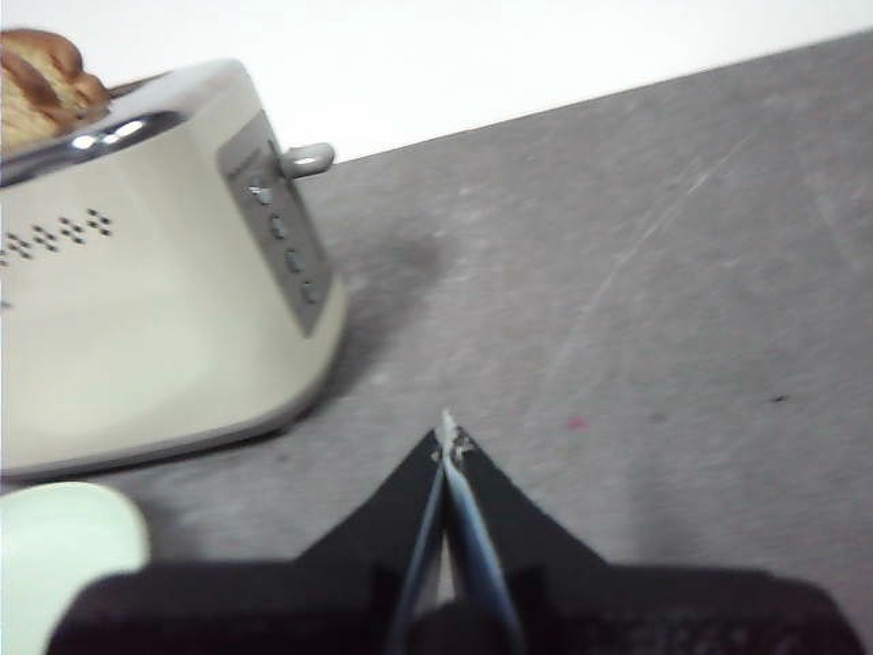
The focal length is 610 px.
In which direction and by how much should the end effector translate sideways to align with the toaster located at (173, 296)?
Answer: About 5.0 in left.
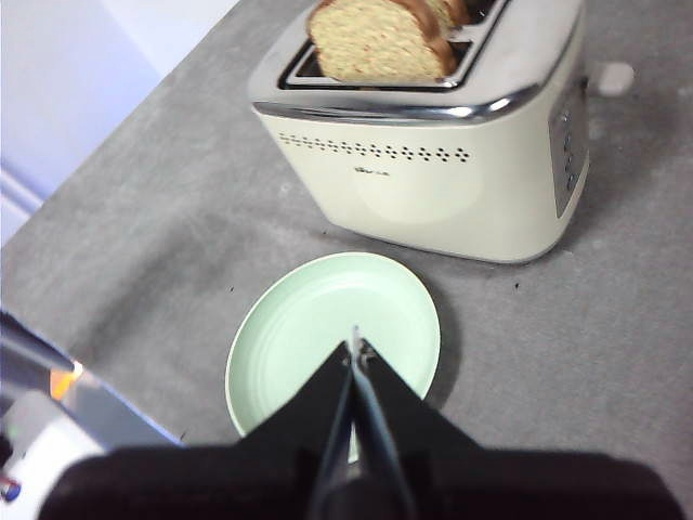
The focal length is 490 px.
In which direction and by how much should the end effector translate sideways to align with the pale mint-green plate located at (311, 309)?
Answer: About 1.7 in left.
